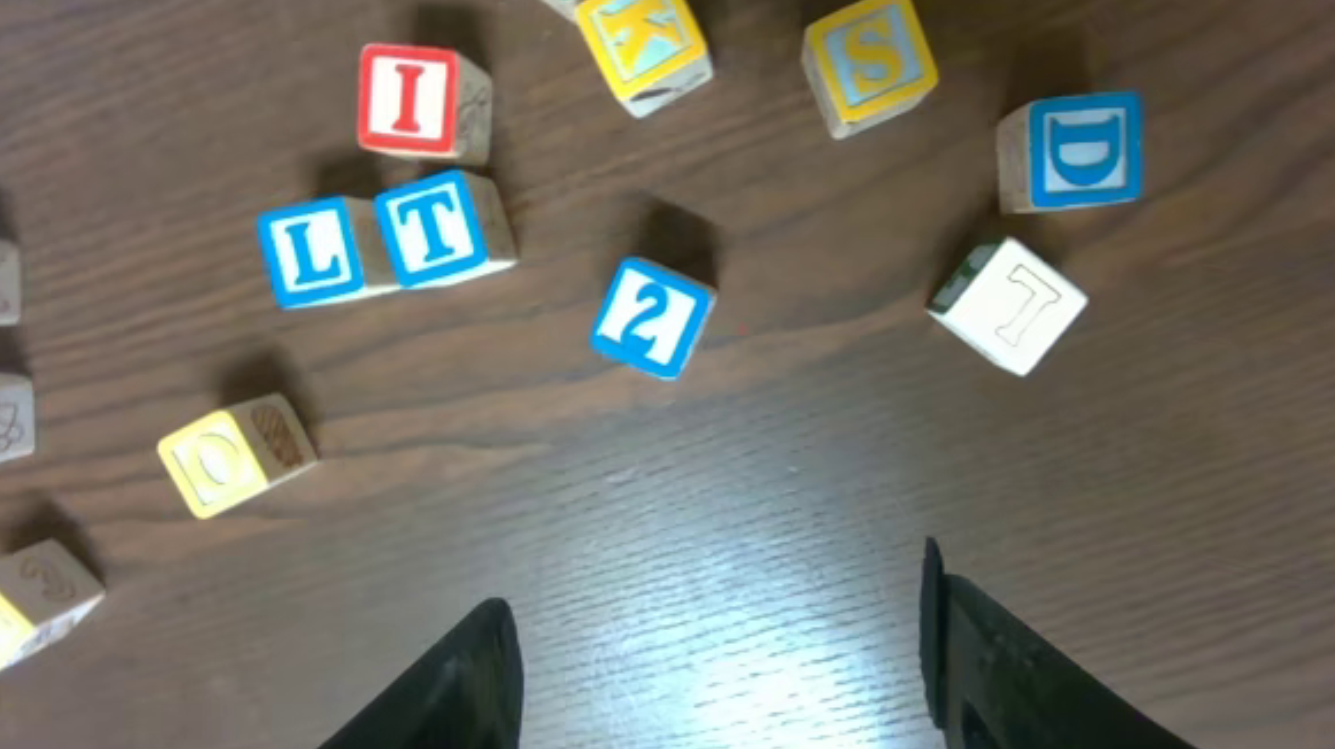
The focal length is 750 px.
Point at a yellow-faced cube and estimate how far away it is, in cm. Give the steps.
Position in the image: (240, 451)
Opposite edges: (216, 411), (257, 493)
Span in pixels = sqrt((257 - 216)^2 + (493 - 411)^2) = 92 px
True span: about 3.0 cm
Distance = focal length * true span / span in pixels = 750 * 3.0 / 92 = 24.5 cm
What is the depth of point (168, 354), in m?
0.274
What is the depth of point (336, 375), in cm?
27.0
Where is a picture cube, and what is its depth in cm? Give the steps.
Position in the image: (644, 35)
Opposite edges: (597, 64), (692, 16)
Span in pixels = sqrt((692 - 597)^2 + (64 - 16)^2) = 106 px
True span: about 3.0 cm
Distance = focal length * true span / span in pixels = 750 * 3.0 / 106 = 21.2 cm
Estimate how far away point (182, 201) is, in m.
0.264
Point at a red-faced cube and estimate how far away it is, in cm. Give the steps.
Position in the image: (423, 90)
Opposite edges: (360, 98), (490, 109)
Span in pixels = sqrt((490 - 360)^2 + (109 - 98)^2) = 130 px
True span: about 3.9 cm
Distance = focal length * true span / span in pixels = 750 * 3.9 / 130 = 22.5 cm
